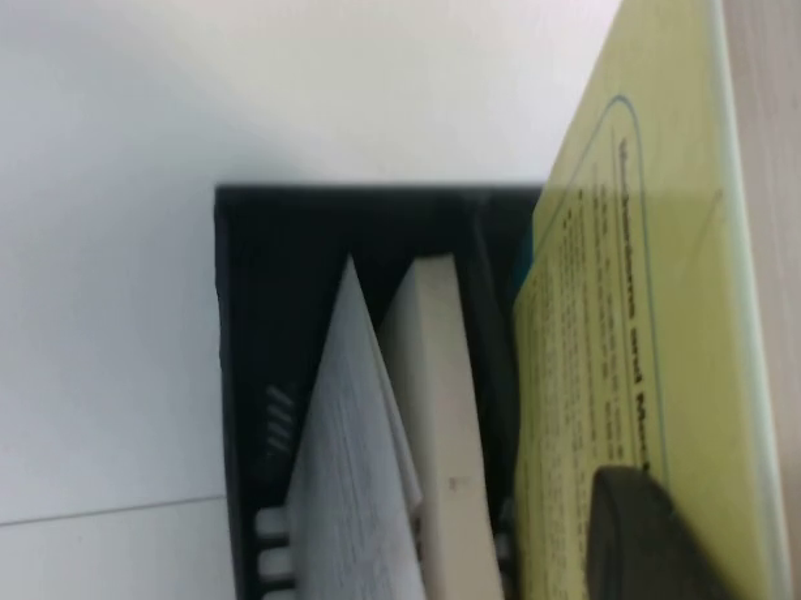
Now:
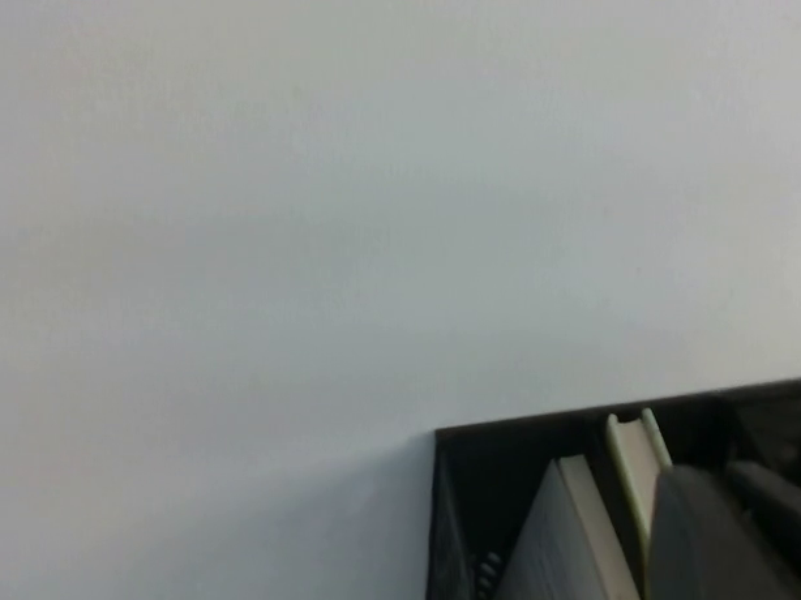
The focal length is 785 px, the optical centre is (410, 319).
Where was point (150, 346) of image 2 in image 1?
out of view
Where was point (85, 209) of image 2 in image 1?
out of view
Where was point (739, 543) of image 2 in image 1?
on the gripper
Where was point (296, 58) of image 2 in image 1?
out of view
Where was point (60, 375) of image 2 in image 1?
out of view
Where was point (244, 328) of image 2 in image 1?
out of view
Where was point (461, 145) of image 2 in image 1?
out of view
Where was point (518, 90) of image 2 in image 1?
out of view
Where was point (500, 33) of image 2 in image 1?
out of view
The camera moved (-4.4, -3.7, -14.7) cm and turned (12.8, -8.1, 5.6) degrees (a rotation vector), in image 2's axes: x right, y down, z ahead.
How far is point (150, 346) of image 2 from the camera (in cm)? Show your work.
Match in image 1: out of view, so can't triangulate
Depth by eye ≈ 32.7 cm
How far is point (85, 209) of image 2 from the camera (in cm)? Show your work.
Match in image 1: out of view, so can't triangulate
Depth by eye ≈ 28.0 cm
